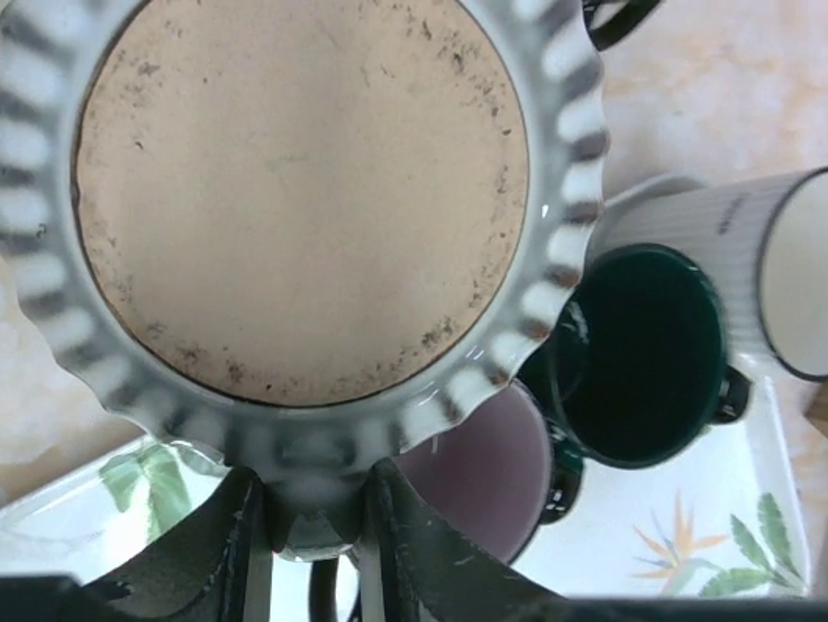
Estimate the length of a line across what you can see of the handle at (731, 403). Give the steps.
Physical size ≈ 2.1 cm
Edges: (727, 422), (740, 373)
Size in the image = √((740 - 727)² + (422 - 373)²) = 51 px
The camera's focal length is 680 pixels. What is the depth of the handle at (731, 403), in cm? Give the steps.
Distance = focal length × physical size / size in the image = 680 × 2.1 / 51 = 28.0 cm
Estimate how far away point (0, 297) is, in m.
0.270
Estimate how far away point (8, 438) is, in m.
0.278
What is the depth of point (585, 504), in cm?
37.3
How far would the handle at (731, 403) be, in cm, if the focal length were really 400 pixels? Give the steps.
Distance = focal length × physical size / size in the image = 400 × 2.1 / 51 = 16.5 cm
